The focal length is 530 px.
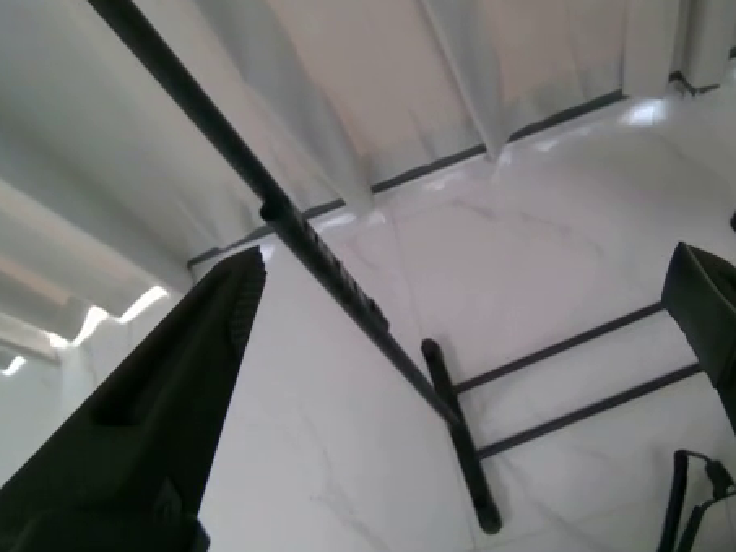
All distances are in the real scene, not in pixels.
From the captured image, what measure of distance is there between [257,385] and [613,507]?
0.818 metres

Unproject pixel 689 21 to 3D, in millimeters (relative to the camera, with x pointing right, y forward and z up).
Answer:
(724, 1104, 574)

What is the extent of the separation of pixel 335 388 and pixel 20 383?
3.172 ft

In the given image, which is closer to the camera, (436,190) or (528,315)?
(528,315)

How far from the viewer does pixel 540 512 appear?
0.925 metres

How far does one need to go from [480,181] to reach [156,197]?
0.818 meters

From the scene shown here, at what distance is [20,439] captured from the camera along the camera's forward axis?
1.473 m

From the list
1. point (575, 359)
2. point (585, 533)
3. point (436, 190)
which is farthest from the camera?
point (436, 190)

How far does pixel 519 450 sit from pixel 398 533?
0.279 m

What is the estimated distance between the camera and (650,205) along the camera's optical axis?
3.730 feet

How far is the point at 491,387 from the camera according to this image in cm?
107.5

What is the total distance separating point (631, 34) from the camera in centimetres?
114.9

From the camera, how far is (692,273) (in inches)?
6.75

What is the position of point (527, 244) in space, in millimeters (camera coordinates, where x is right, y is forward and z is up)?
(376, 1209, 75)

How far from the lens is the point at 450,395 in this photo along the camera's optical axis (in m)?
1.076

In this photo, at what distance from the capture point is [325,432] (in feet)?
3.827

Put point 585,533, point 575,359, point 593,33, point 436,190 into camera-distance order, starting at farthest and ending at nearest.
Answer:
1. point 436,190
2. point 593,33
3. point 575,359
4. point 585,533

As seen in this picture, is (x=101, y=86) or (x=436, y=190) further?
(x=436, y=190)

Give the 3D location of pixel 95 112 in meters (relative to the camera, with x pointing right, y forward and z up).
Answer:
(-0.569, 1.164, 0.344)

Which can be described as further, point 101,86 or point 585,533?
point 101,86

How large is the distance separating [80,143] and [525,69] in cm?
102.8

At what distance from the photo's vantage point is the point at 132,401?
0.148 metres

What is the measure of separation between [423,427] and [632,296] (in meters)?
0.518
